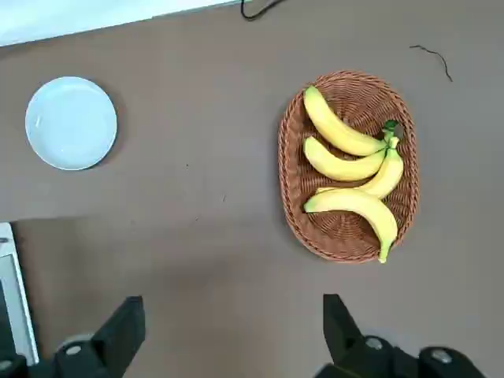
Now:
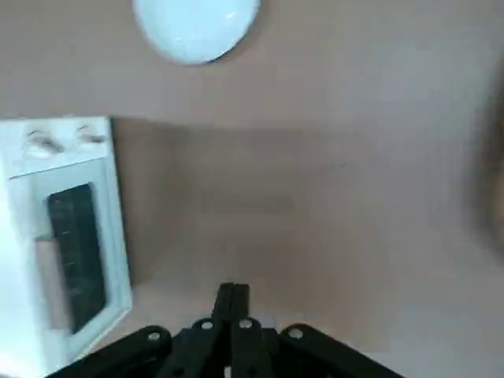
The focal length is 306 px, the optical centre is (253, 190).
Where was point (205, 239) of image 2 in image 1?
[107, 302]
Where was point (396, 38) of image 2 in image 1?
[203, 136]
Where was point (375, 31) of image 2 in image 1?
[190, 134]
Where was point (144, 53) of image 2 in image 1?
[36, 169]
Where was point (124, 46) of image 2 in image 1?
[18, 167]
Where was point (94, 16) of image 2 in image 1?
out of view
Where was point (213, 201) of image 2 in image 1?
[108, 269]
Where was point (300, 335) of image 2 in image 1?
on the gripper
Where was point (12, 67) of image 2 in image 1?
out of view
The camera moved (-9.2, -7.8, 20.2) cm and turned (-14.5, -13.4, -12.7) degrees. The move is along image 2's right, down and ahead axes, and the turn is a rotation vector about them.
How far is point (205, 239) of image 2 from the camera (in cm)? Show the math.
In image 1: (107, 302)
Lens distortion: small
Corrected for the turn = (107, 302) rotated by (14.5, 13.4, 12.7) degrees = (181, 192)
Shift in y = 192 - 239 = -47 px
Pixels from centre = 192 - 190 = 2 px
Depth = (focal length * move down - pixels from centre * move ahead) / shift = (306 * (-7.8) - 2 * 20.2) / (-47) = (-2386.8 - 40.4) / (-47) = -2427.2 / (-47) = 51.6 cm
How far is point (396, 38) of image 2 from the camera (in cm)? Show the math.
In image 1: (203, 136)
Lens distortion: small
Corrected for the turn = (203, 136) rotated by (14.5, 13.4, 12.7) degrees = (297, 49)
Shift in x = 297 - 396 = -99 px
Pixels from centre = 297 - 253 = 44 px
Depth = (focal length * move right - pixels from centre * move ahead) / shift = (306 * (-9.2) - 44 * 20.2) / (-99) = (-2815.2 - 888.8) / (-99) = -3704 / (-99) = 37.4 cm
